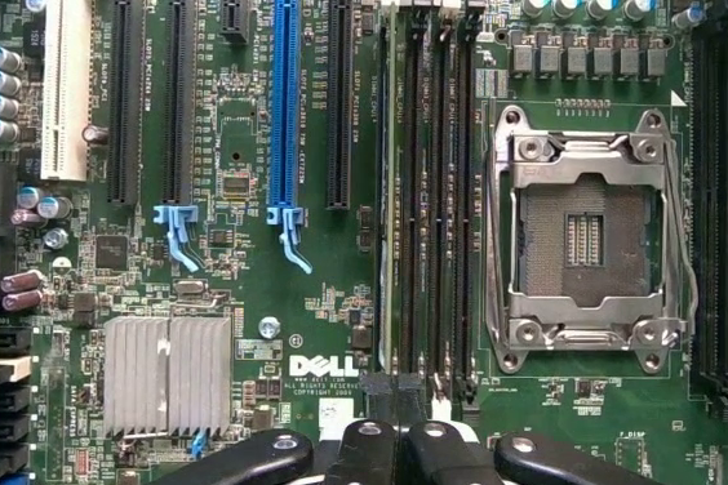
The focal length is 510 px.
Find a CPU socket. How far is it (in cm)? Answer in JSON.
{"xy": [581, 276], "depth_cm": 19.6}
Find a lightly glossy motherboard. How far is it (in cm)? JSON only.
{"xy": [332, 145], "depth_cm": 19.4}
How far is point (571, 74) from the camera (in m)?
0.197
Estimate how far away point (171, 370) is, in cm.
18.8
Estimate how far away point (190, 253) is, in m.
0.197
